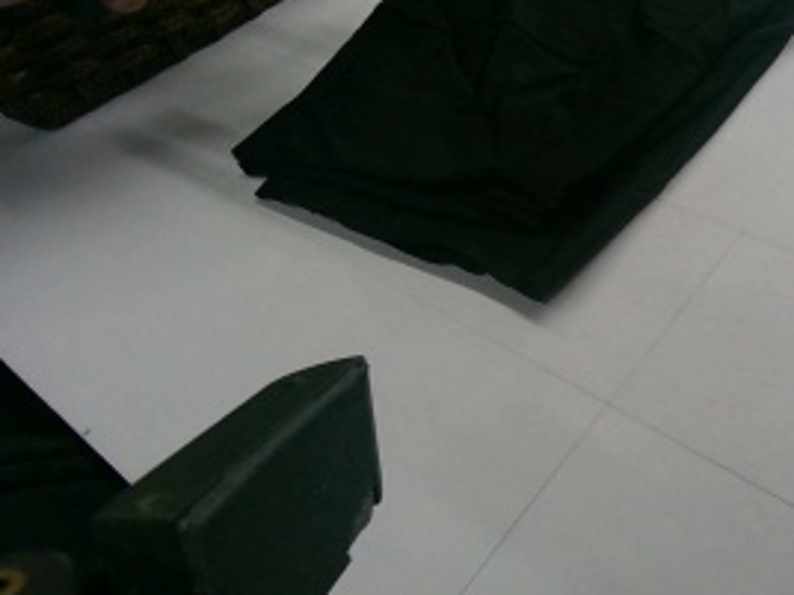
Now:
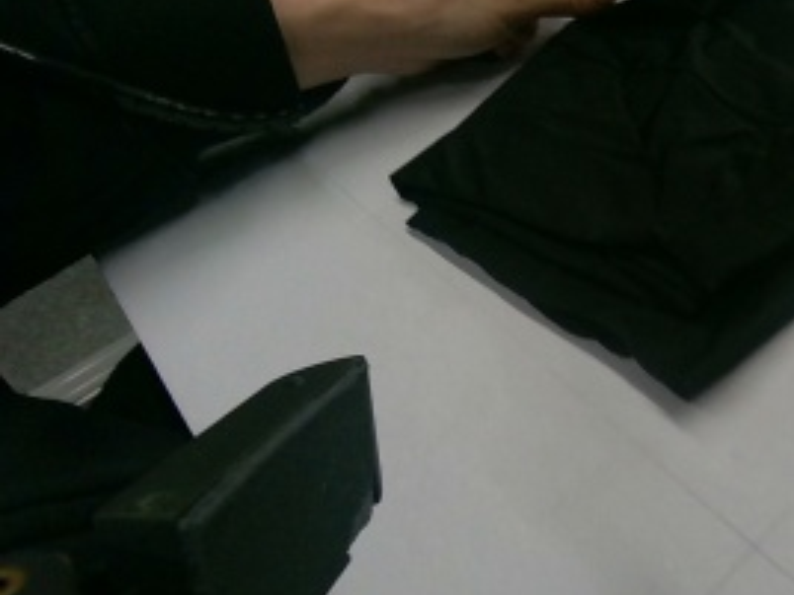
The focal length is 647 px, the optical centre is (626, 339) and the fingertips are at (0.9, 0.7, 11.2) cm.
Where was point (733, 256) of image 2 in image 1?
[566, 174]
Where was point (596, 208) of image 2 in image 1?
[439, 154]
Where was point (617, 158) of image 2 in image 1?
[454, 109]
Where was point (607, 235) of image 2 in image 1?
[450, 175]
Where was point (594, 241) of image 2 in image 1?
[438, 181]
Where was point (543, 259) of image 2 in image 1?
[394, 204]
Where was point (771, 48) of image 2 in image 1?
out of view
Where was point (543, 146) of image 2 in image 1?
[382, 106]
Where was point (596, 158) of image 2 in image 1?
[435, 111]
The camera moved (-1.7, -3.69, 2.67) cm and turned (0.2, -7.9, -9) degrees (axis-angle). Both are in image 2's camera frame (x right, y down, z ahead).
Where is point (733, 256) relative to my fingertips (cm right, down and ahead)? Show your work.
Match in image 1: (566, 174)
Lens distortion: small
Corrected for the turn = (566, 174) rotated by (-0.2, 7.9, 9) degrees = (681, 176)
Parallax in y = 176 - 256 = -80 px
Pixels from centre = 176 - 339 = -163 px
Depth = (focal length * move down - pixels from centre * move ahead) / parallax = (647 * (-3.69) - (-163) * 2.67) / (-80) = (-2387.43 - (-435.21)) / (-80) = -1952.22 / (-80) = 24.4 cm
Right of the camera = (x - centre x) * depth / focal length = (733 - 626) * 24.4 / 647 = 4.0 cm
Down from the camera = (y - centre y) * depth / focal length = (256 - 339) * 24.4 / 647 = -3.1 cm
Offset = (right, down, depth) - fingertips = (4.0, -3.1, 24.4) - (0.9, 0.7, 11.2) = (3.1, -3.8, 13.2) cm
Is that point where the fingertips would close? no
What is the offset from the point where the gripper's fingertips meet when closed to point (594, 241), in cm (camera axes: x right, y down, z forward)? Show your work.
Match in image 1: (438, 181)
Lens distortion: small
Corrected for the turn = (438, 181) rotated by (-0.2, 7.9, 9) degrees = (557, 168)
Parallax in y = 168 - 241 = -73 px
Pixels from centre = 168 - 339 = -171 px
Depth = (focal length * move down - pixels from centre * move ahead) / parallax = (647 * (-3.69) - (-171) * 2.67) / (-73) = (-2387.43 - (-456.57)) / (-73) = -1930.86 / (-73) = 26.5 cm
Right of the camera = (x - centre x) * depth / focal length = (594 - 626) * 26.5 / 647 = -1.3 cm
Down from the camera = (y - centre y) * depth / focal length = (241 - 339) * 26.5 / 647 = -4.0 cm
Offset = (right, down, depth) - fingertips = (-1.3, -4.0, 26.5) - (0.9, 0.7, 11.2) = (-2.2, -4.7, 15.3) cm
Is that point where the fingertips would close? no
